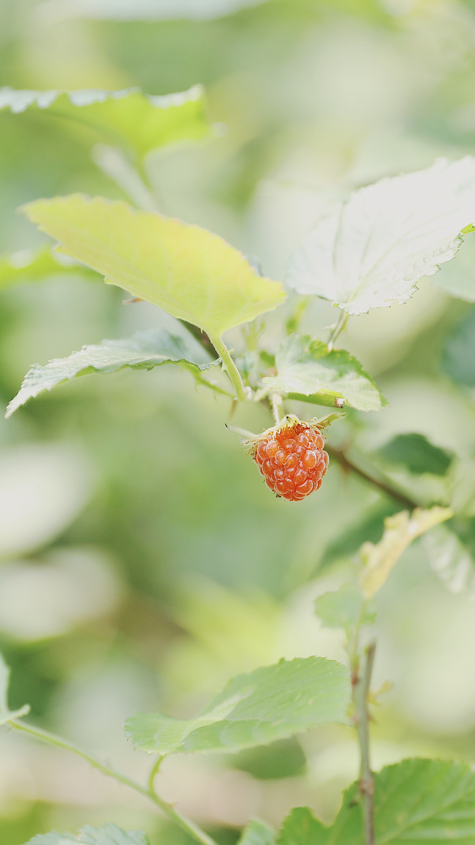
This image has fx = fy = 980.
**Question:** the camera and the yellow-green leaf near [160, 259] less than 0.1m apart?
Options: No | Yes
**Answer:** No

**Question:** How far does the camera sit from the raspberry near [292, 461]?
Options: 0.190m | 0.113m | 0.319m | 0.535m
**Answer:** 0.190m

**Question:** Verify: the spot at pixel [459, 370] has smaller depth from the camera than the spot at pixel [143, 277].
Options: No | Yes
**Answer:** No

